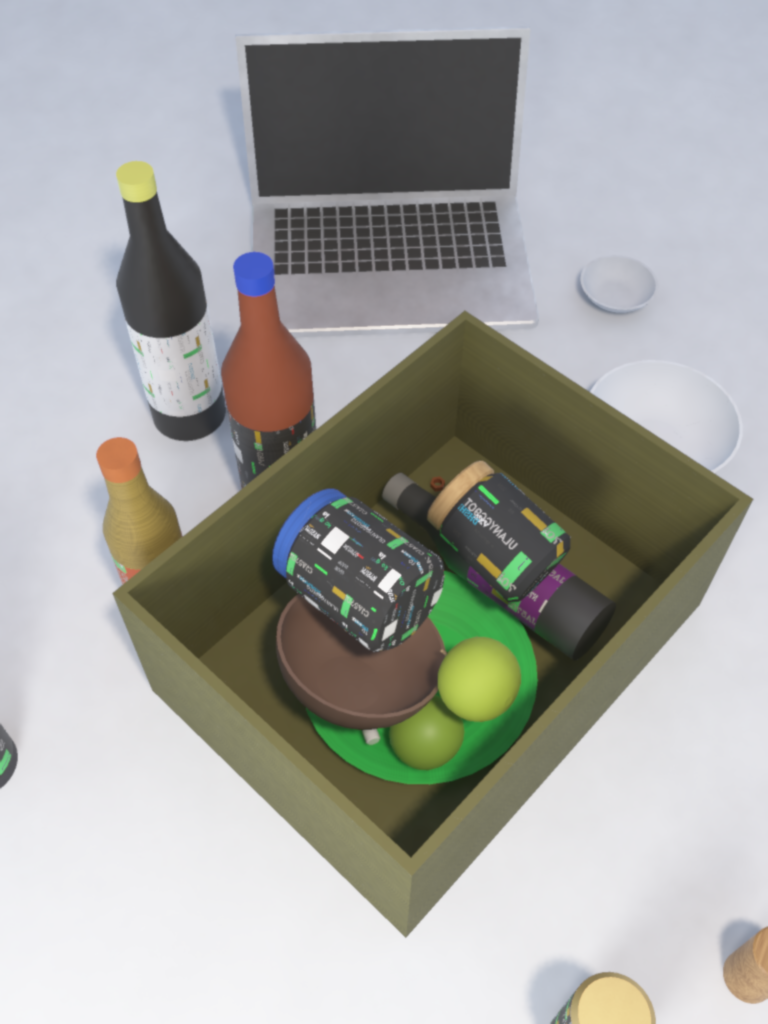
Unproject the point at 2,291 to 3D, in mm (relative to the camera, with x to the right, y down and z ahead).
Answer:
(-430, -249, 1205)

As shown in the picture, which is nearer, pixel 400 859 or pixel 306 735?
pixel 400 859

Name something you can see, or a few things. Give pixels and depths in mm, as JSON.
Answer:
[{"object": "bottle", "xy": [264, 375], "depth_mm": 860}]

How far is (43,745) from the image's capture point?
90.3cm

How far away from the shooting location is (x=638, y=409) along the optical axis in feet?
3.623

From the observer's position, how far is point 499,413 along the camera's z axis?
1.005m

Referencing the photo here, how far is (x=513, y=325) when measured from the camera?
1.169 metres

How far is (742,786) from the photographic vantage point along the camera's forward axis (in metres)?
0.886

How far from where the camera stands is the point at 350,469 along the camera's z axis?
0.952 metres

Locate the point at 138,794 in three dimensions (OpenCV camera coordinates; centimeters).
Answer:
(-20.2, 23.2, 87.9)

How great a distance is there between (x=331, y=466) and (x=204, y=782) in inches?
11.22

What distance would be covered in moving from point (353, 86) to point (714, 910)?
2.966 ft

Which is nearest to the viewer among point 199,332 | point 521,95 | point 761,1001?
point 761,1001

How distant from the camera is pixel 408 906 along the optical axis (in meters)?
0.740

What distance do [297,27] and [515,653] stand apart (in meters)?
1.012

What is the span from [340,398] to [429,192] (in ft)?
1.053

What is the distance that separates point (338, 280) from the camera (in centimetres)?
120.1
